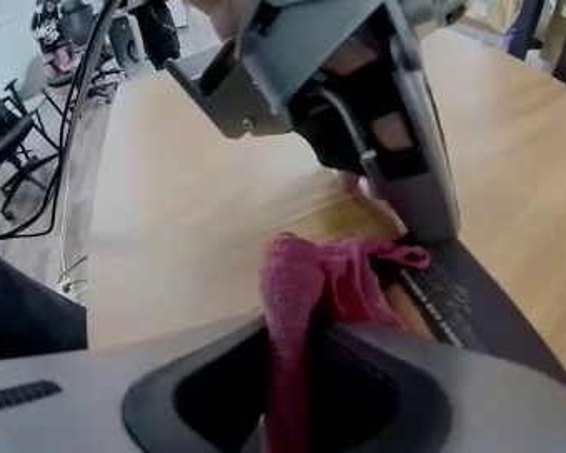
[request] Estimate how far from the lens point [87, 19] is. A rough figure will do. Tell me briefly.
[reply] Roughly 161 centimetres.
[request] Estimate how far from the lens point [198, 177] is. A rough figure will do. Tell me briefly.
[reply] Roughly 19 centimetres.
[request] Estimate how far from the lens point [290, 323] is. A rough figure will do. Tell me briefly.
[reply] Roughly 10 centimetres.
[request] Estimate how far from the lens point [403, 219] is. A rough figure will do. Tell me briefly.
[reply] Roughly 12 centimetres.
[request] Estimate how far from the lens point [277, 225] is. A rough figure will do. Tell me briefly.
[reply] Roughly 16 centimetres.
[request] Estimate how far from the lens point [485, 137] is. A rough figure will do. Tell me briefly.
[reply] Roughly 20 centimetres.
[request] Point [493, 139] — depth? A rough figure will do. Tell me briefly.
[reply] About 19 centimetres.
